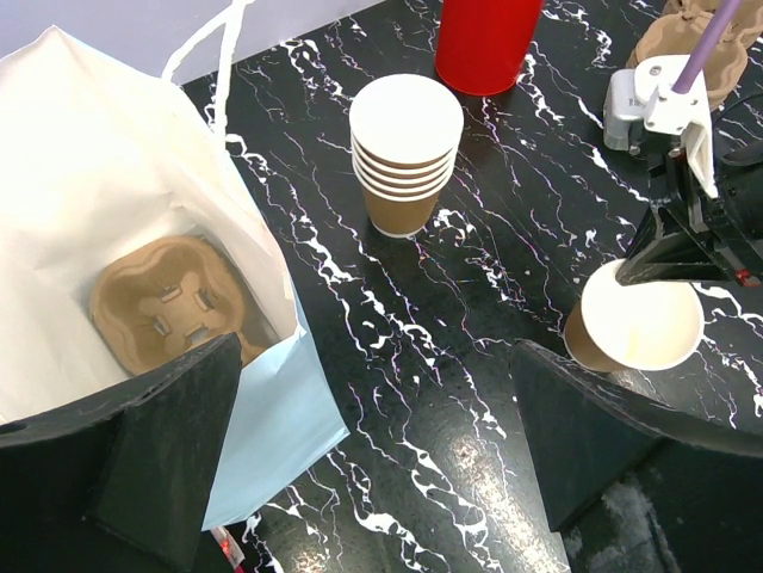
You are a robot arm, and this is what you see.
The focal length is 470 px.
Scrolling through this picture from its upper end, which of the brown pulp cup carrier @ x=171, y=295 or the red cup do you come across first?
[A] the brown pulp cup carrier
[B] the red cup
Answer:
B
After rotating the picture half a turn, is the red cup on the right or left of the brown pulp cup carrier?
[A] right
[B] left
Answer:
B
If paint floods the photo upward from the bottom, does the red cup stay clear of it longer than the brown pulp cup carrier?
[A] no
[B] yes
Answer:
B
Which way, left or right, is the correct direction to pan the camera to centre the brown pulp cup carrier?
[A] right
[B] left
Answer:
B
